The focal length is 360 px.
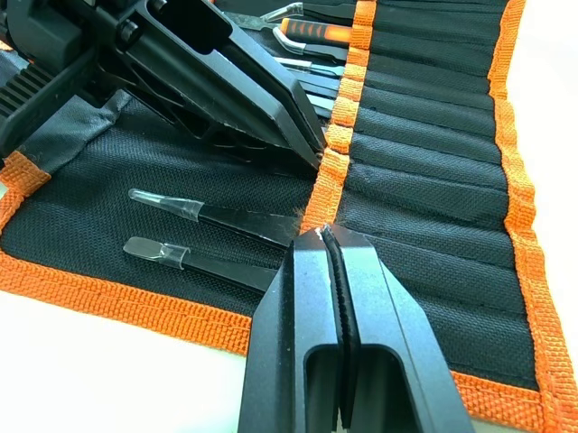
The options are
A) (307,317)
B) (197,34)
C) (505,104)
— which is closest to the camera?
(307,317)

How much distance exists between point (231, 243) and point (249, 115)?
0.135 ft

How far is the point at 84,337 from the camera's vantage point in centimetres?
10.1

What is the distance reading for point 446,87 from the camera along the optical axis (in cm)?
16.6

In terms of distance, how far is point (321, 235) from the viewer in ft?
0.295

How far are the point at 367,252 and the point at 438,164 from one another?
0.250ft

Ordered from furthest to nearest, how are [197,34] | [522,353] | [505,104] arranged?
1. [505,104]
2. [197,34]
3. [522,353]

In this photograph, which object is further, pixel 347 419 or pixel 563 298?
pixel 563 298

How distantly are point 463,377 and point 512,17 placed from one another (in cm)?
17.9

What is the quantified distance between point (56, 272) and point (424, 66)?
18.0 centimetres

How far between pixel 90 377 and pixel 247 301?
0.047m

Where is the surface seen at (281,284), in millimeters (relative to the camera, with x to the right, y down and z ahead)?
(-2, 14, 72)

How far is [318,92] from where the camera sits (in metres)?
0.164

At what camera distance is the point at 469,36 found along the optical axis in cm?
17.8

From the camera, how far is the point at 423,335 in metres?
0.061

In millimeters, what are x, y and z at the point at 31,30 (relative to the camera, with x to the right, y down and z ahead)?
(-73, -53, 99)

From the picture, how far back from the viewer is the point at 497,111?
156mm

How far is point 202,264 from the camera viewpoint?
10.9 centimetres

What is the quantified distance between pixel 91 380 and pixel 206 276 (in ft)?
0.134

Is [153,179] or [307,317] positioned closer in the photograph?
[307,317]

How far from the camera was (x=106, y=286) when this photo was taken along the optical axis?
102 mm

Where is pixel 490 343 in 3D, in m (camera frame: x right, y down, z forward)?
(0.056, 0.036, 0.097)
